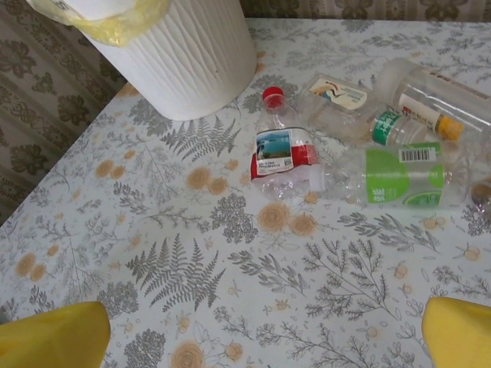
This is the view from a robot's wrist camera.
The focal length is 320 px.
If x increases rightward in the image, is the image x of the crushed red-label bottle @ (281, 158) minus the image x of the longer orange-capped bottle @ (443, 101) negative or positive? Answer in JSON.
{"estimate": "negative"}
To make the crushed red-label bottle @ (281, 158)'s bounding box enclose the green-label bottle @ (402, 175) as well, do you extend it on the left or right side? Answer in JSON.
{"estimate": "right"}
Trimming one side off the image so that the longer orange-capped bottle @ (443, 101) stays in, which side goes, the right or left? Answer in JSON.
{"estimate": "left"}
